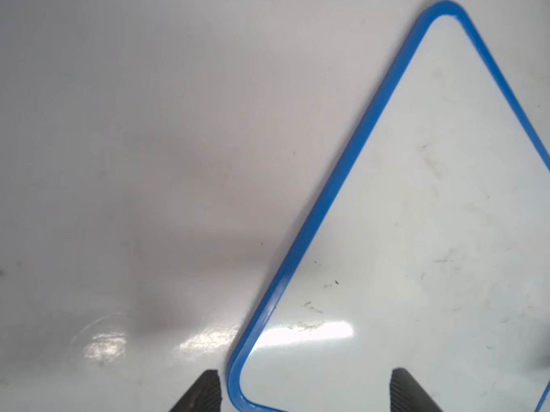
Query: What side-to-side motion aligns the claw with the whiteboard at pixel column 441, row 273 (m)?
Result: right: 0.082
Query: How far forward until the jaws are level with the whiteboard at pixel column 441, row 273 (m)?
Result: 0.076
